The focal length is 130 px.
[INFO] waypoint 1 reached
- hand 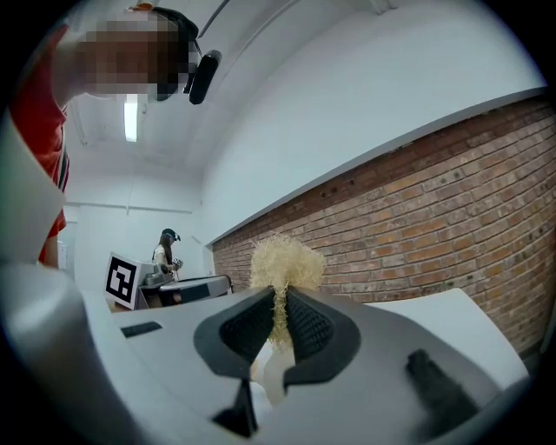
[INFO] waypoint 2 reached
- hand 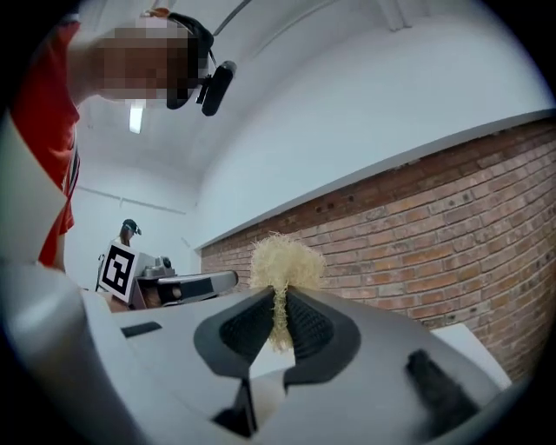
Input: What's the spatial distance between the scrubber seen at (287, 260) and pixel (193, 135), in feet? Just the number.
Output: 9.3
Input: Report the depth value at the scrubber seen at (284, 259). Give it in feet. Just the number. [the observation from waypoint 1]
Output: 0.3
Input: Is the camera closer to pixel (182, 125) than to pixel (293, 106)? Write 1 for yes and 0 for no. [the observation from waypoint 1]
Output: 0
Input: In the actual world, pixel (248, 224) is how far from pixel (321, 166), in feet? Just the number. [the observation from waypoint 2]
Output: 2.5
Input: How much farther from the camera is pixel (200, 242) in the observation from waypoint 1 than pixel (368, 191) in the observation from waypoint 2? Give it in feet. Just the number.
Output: 5.8
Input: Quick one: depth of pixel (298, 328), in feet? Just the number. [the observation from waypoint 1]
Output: 0.3
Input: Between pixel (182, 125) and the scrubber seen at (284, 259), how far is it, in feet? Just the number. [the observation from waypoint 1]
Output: 9.1
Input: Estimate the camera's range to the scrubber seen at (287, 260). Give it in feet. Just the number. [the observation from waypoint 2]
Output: 0.3
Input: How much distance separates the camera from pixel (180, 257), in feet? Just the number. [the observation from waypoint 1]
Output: 6.7
